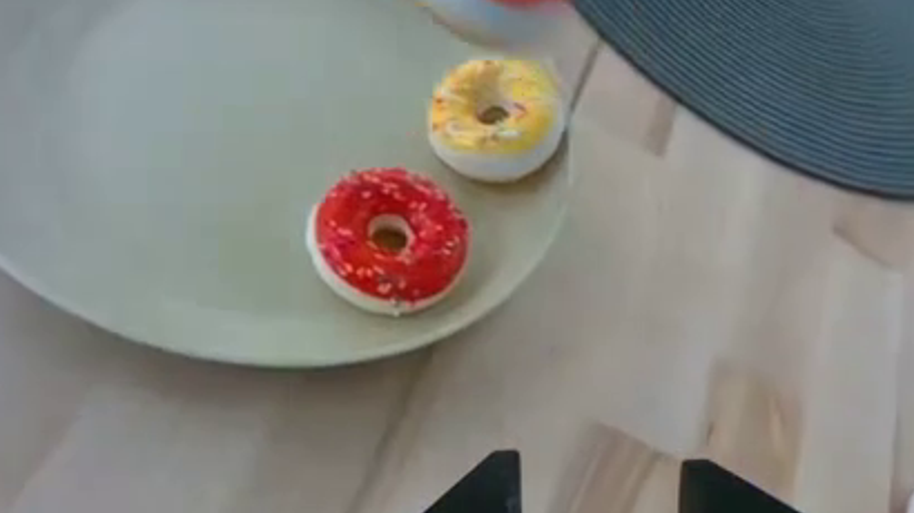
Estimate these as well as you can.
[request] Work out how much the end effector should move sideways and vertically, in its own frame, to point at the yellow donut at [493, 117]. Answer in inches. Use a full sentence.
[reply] The sideways and vertical offset from the gripper's axis to the yellow donut at [493, 117] is 1.2 in to the left and 2.0 in up.
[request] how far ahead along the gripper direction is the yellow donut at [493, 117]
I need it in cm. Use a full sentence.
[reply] Moving straight along its axis, the tool tip reaches the level of the yellow donut at [493, 117] after 18.1 cm.
